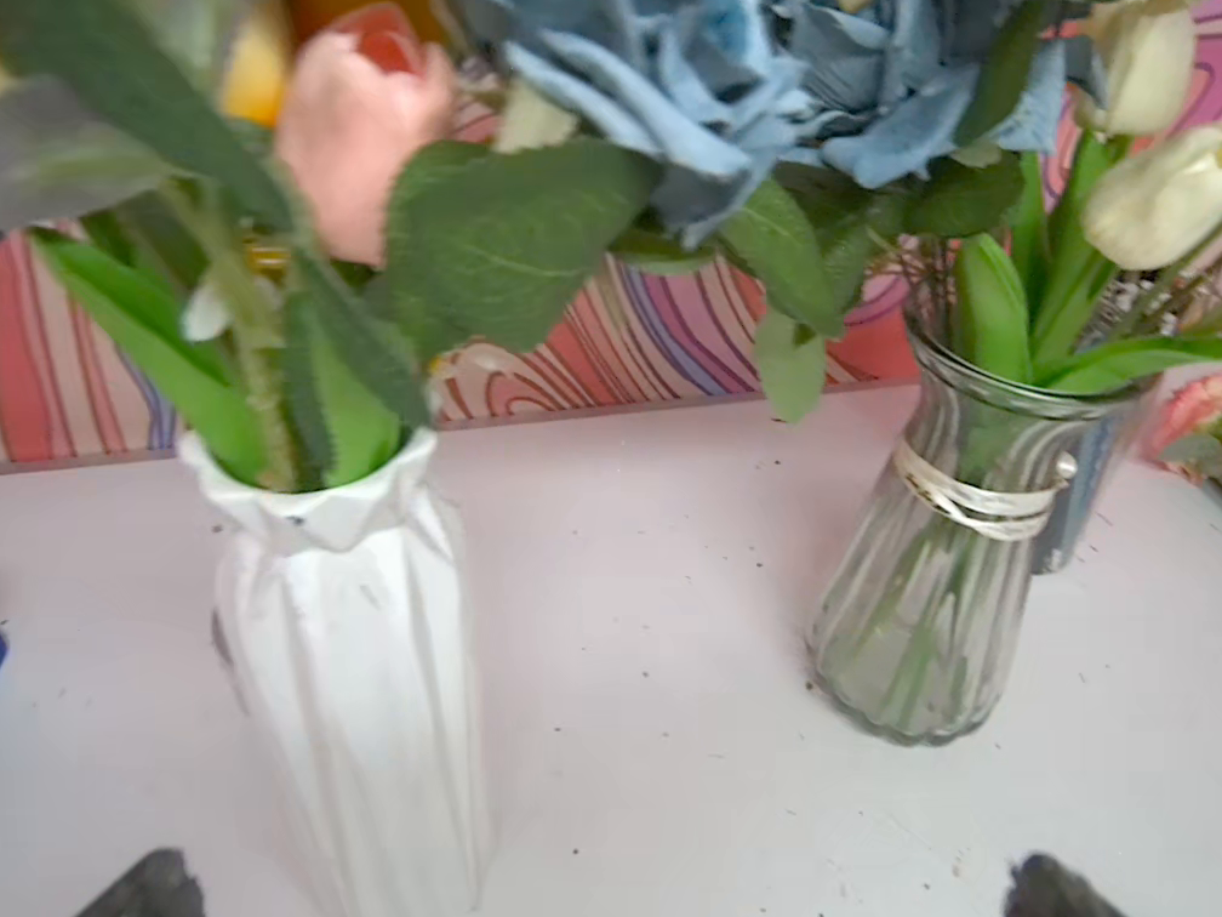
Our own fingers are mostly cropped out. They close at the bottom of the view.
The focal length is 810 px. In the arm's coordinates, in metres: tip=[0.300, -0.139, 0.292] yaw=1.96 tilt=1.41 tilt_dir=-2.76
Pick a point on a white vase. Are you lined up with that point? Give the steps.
White vase: at (348, 683)
Where the gripper would land if lowered straight down: below the image
Offset right in the image ≈ -0.064 m
Offset up in the image ≈ 0.106 m
Image right, in the arm's axes = (cos(yaw), sin(yaw)) = (cos(1.96), sin(1.96)) = (-0.379, 0.925)
Image up, in the arm's axes = (-sin(yaw), cos(yaw)) = (-0.925, -0.379)
Move = offset right × image right + offset up × image up = -0.064 × (-0.379, 0.925) + 0.106 × (-0.925, -0.379) = (-0.074, -0.099) m
Target = tip + move = (0.300, -0.139) + (-0.074, -0.099) = (0.226, -0.238) m
Distance to move = √((-0.074)² + (-0.099)²) = 0.124 m
Lined up (within 0.02 m)? 0.124 ≥ 0.02, so no
